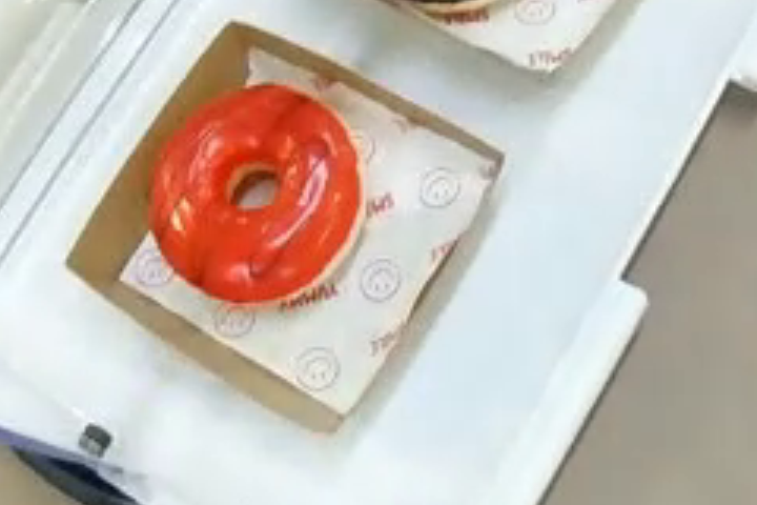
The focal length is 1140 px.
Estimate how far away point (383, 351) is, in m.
0.452
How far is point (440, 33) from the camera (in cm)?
49.5
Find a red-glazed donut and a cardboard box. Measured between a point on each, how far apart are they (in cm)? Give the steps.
Red-glazed donut: pixel (275, 254), depth: about 44.5 cm
Cardboard box: pixel (115, 231), depth: about 46.7 cm
Gap across the image: about 7.5 cm
Depth gap = 46.7 - 44.5 = 2.2 cm
Straight-line distance = sqrt(gap across the image^2 + depth gap^2) = sqrt(7.5^2 + 2.2^2) = 7.8 cm
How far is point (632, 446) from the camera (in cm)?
44.3
